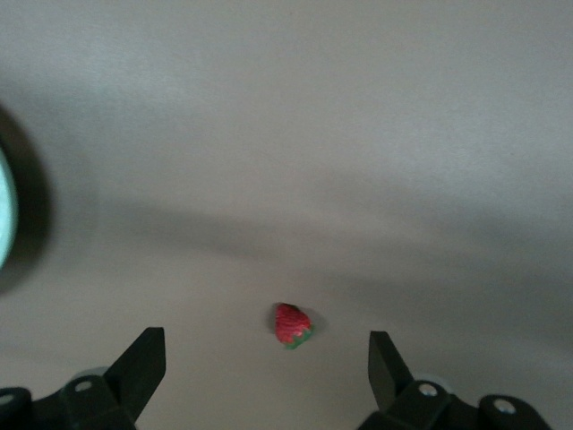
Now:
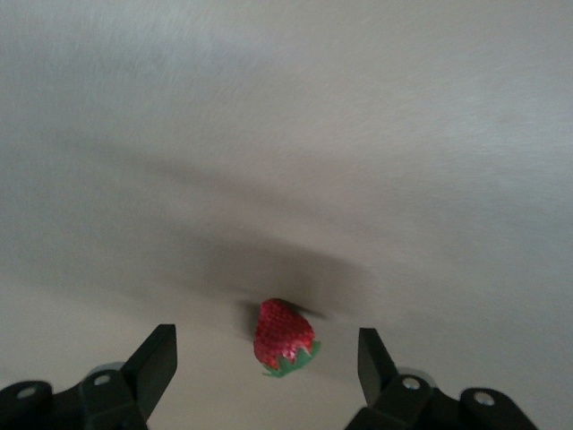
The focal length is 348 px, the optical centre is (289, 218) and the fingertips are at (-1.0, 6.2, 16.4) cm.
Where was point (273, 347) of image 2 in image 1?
[287, 330]
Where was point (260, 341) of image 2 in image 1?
[279, 330]
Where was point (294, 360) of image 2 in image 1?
[301, 336]
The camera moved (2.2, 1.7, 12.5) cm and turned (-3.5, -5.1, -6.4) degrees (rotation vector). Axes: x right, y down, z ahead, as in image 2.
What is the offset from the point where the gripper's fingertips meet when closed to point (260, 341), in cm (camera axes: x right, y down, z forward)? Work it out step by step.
Same point in image 1: (279, 330)
Lens distortion: small
Without the rotation = (279, 330) rotated by (3.5, 5.1, 6.4) degrees = (299, 307)
Parallax in x = 299 − 260 = 39 px
Pixels from centre = 299 − 289 = 10 px
Depth = (focal length × move right − pixels from centre × move ahead) / parallax = (348 × 2.2 − 10 × 12.5) / 39 = (765.6 − 125) / 39 = 640.6 / 39 = 16.4 cm
Right of the camera = (x − centre x) × depth / focal length = (260 − 289) × 16.4 / 348 = -1.4 cm
Down from the camera = (y − centre y) × depth / focal length = (341 − 218) × 16.4 / 348 = 5.8 cm
Offset = (right, down, depth) − fingertips = (-1.4, 5.8, 16.4) − (-1.0, 6.2, 16.4) = (-0.4, -0.4, 0.0) cm
If I closed now, would that point be between the fingertips? yes
